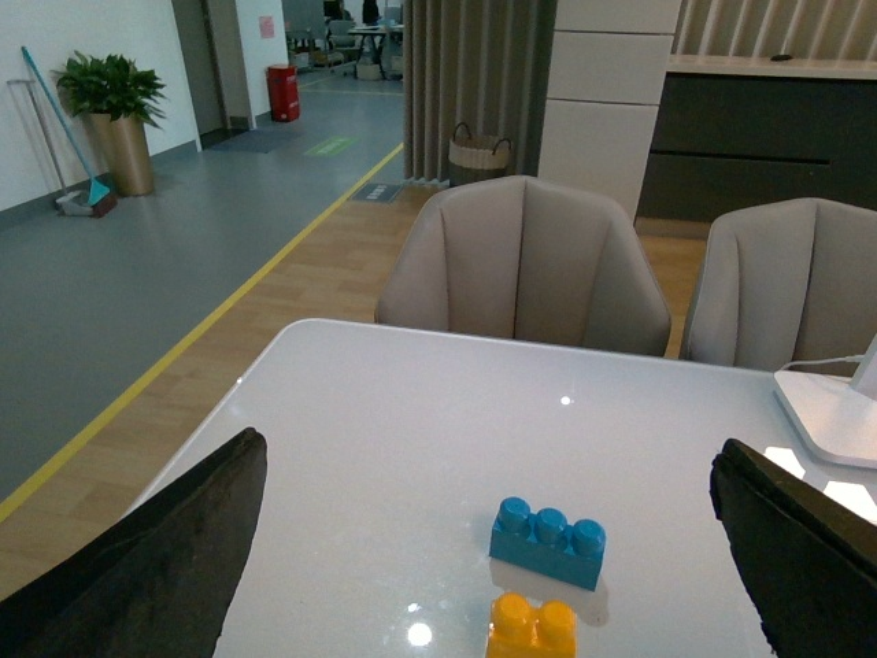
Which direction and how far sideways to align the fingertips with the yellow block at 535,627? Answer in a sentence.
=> Centering the tool tip on the yellow block at 535,627 calls for a sideways translation of 6.0 cm right.
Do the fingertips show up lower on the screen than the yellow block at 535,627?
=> No.
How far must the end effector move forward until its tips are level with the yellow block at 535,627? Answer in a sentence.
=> The along-axis distance from the fingertips to the yellow block at 535,627 works out to 15.1 cm.
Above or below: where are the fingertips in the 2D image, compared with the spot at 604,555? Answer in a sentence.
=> In the 2D image, the fingertips are above the spot at 604,555.
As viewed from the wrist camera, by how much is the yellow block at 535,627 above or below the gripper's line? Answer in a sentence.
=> In the tool frame, the up-or-down offset from the tool line to the yellow block at 535,627 is 29.8 cm down.
